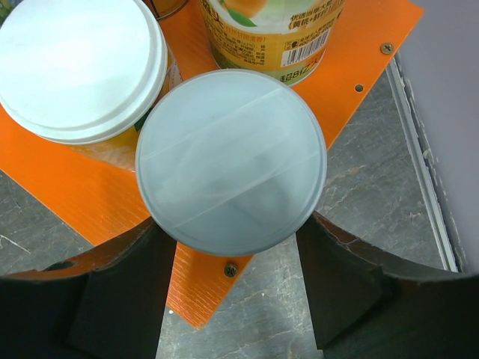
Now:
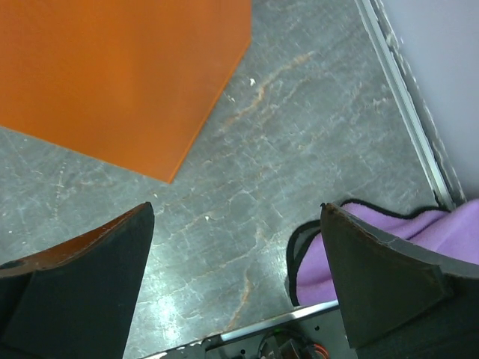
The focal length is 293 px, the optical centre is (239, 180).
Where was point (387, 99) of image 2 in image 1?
[421, 214]
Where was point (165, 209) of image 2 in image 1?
hidden
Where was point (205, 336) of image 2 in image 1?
out of view
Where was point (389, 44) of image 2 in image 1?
[425, 157]
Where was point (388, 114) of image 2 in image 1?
[421, 226]
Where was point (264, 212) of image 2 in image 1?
hidden
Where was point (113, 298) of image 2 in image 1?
on the gripper
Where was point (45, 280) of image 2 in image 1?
on the gripper
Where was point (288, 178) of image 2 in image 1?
hidden
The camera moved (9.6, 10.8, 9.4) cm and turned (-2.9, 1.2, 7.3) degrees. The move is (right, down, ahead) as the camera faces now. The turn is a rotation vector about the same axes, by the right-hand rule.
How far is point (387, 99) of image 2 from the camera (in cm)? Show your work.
Match in image 1: (421, 214)
Lens distortion: small
With the camera's turn undone = (421, 214) rotated by (2.9, -1.2, -7.3) degrees = (414, 176)
Parallax in y = 176 - 99 = 77 px
Pixels from centre = 176 - 180 = -4 px
Depth = (focal length * move down - pixels from centre * move ahead) / parallax = (293 * 10.8 - (-4) * 9.4) / 77 = (3164.4 - (-37.6)) / 77 = 3202 / 77 = 41.6 cm
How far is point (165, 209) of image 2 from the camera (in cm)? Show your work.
Match in image 1: hidden, so can't triangulate
Depth by eye ≈ 40.8 cm
